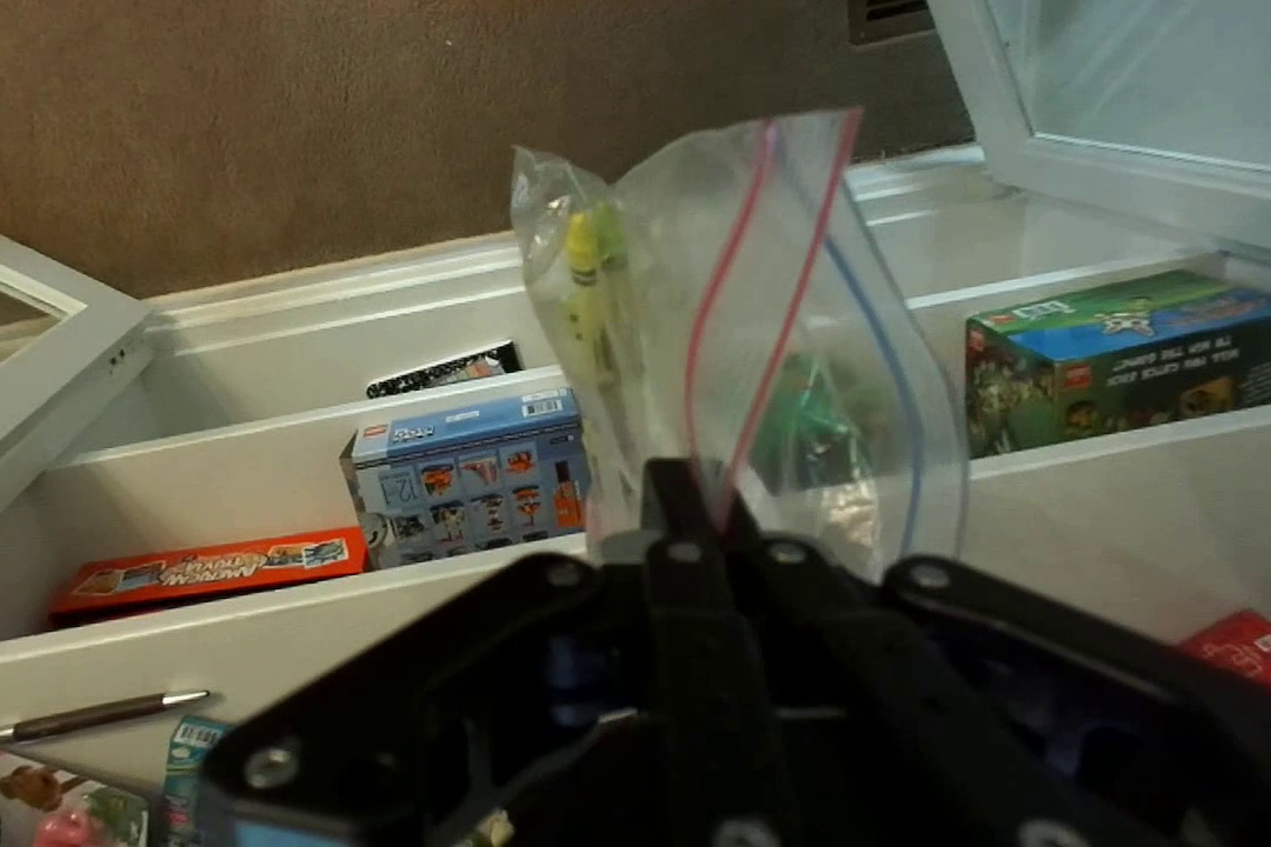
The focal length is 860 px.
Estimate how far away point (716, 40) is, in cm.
106.4
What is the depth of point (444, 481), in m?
0.72
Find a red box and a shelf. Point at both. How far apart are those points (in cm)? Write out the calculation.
Red box: at (219, 574), depth ≈ 76.2 cm
Shelf: at (175, 499), depth ≈ 78.7 cm
Gap across the image ≈ 8.0 cm
Depth gap = 78.7 − 76.2 = 2.5 cm
Total distance = √(gap across the image² + depth gap²) = √(8.0² + 2.5²) = 8.4 cm
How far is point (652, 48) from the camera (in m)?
1.06
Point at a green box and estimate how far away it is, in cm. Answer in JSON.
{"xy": [1119, 371], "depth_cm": 65.3}
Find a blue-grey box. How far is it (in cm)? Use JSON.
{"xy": [471, 484], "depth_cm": 72.6}
